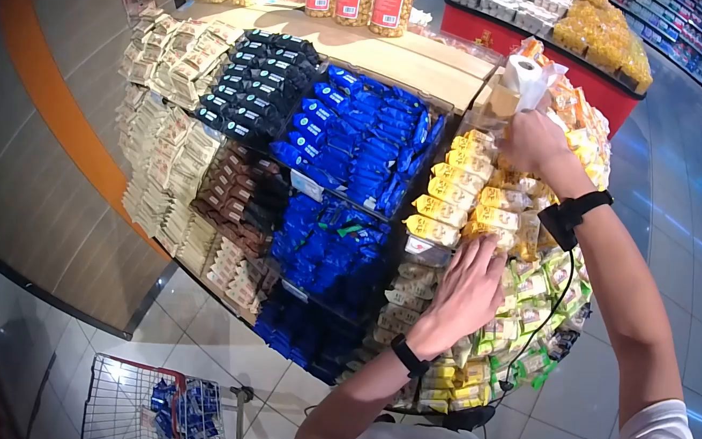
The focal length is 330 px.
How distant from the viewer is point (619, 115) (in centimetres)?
172.3

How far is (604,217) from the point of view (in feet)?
0.998

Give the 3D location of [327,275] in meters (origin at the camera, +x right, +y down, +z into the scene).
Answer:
(-0.056, 0.130, 0.770)

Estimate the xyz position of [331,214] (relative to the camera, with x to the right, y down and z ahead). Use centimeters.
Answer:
(-4.7, -1.1, 77.5)

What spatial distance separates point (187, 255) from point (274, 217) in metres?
0.490

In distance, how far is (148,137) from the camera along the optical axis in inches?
36.51

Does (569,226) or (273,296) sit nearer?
(569,226)

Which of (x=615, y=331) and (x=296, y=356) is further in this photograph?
(x=296, y=356)

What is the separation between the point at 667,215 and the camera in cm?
165.8

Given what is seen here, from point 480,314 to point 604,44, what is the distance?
87.39 inches

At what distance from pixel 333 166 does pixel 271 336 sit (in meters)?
0.562

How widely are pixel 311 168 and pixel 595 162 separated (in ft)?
1.844

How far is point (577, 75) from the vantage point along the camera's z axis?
1.917 metres

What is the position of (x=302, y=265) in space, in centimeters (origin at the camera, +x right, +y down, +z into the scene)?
(-11.8, 11.0, 78.9)

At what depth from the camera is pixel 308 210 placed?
78.2cm

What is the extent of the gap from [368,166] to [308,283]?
33.7 centimetres

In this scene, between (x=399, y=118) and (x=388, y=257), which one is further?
(x=388, y=257)

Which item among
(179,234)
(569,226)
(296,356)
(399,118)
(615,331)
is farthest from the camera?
(179,234)

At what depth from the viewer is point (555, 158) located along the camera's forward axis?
0.360m

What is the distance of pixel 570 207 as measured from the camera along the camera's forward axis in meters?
0.338

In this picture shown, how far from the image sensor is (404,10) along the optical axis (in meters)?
0.655

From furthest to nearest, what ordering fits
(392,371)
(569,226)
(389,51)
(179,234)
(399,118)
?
1. (179,234)
2. (389,51)
3. (399,118)
4. (392,371)
5. (569,226)

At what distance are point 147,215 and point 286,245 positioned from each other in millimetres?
735
